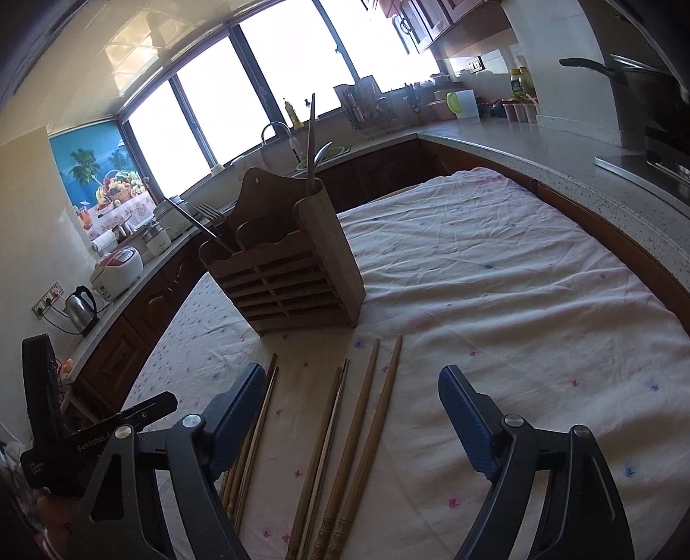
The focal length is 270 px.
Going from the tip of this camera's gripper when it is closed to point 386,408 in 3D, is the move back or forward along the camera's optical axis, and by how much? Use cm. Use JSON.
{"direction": "forward", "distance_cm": 6.1}

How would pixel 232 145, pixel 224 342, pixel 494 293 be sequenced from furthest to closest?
1. pixel 232 145
2. pixel 224 342
3. pixel 494 293

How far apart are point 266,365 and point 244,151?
6.836 ft

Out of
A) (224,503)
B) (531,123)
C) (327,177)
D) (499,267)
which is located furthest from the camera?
(327,177)

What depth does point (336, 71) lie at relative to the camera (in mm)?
1412

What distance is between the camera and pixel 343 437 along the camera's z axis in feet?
0.601

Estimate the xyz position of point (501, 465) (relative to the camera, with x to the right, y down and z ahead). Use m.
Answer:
(0.043, 0.048, 0.055)

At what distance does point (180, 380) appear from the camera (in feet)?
1.051

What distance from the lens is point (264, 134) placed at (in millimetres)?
1480

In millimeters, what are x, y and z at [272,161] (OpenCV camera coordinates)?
(-551, -945, 1645)

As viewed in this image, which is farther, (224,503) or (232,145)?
(232,145)

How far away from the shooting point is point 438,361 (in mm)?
205

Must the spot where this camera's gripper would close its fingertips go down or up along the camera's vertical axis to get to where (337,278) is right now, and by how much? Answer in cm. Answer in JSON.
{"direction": "up", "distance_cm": 5.3}

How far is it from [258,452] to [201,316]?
1.166 feet

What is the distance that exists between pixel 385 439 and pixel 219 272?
0.239 m

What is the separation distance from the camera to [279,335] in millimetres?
316

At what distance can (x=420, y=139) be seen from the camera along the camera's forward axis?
3.525ft

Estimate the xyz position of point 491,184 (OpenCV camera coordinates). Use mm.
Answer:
(271, -214, 426)

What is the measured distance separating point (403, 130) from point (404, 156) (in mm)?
329

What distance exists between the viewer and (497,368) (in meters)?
0.176

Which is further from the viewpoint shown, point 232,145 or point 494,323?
point 232,145

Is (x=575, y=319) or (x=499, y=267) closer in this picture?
(x=575, y=319)

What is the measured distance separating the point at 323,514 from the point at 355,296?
213mm

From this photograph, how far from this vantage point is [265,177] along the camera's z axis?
258 millimetres

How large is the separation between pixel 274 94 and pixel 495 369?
2158 millimetres

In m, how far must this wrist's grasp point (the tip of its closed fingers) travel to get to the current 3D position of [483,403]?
0.067

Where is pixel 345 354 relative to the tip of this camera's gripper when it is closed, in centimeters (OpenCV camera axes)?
(-0.6, 2.0, 12.3)
